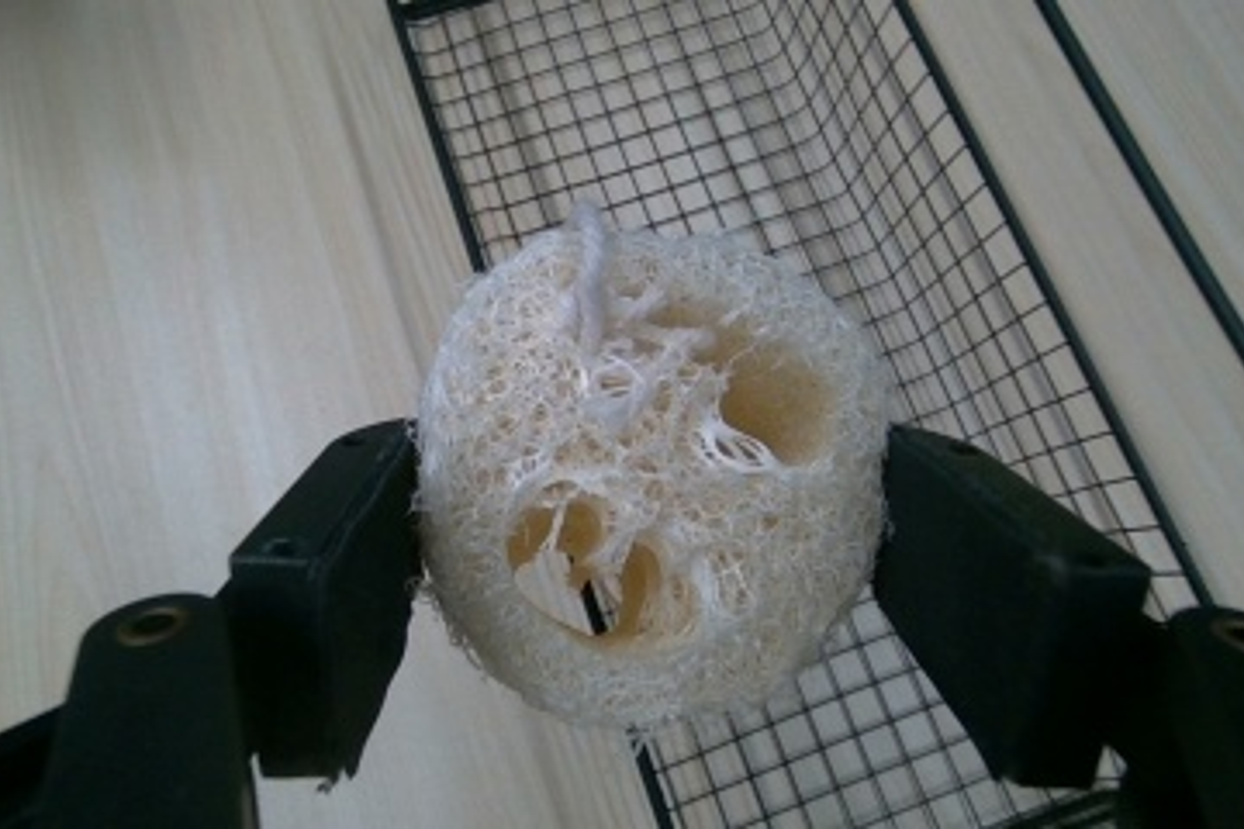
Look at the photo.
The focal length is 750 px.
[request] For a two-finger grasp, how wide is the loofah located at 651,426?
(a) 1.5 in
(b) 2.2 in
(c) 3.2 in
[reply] (b)
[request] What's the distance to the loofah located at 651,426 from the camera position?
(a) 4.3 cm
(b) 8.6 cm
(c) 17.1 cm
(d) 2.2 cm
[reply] (b)
